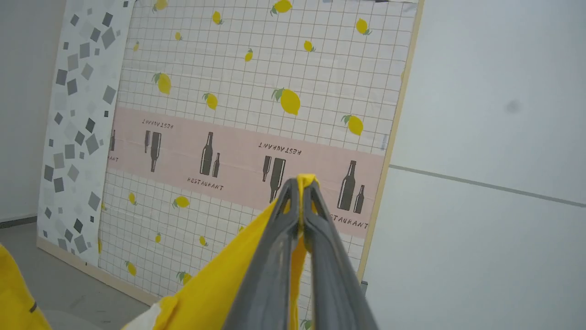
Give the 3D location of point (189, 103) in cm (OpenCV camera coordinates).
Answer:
(-44.4, -25.9, 95.9)

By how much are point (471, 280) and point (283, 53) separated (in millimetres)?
1151

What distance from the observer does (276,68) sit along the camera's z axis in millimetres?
869

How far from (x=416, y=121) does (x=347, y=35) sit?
43.2 centimetres

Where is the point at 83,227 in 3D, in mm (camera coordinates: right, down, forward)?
(-1093, 328, 1133)

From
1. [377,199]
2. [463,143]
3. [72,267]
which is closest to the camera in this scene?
[377,199]

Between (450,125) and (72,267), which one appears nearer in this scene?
(450,125)

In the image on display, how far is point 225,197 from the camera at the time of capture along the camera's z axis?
92.5 centimetres

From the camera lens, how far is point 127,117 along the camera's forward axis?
3.406ft

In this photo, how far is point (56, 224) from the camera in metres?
1.191

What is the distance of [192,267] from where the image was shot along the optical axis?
3.195ft

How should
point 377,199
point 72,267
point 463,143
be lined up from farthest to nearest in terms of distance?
point 72,267, point 463,143, point 377,199

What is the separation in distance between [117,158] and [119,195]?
0.571 feet

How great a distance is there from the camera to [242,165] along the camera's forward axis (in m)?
0.906

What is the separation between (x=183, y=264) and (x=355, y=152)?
868mm

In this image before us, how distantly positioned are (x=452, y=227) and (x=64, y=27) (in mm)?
2120

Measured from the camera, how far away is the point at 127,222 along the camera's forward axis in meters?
1.056

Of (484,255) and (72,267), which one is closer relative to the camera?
(484,255)

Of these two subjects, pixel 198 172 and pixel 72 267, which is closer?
pixel 198 172

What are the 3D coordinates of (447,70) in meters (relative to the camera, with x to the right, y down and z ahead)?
(0.608, -0.370, 0.876)

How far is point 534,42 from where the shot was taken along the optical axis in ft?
2.620

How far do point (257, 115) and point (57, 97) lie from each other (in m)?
1.171

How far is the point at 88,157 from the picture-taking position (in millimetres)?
1109
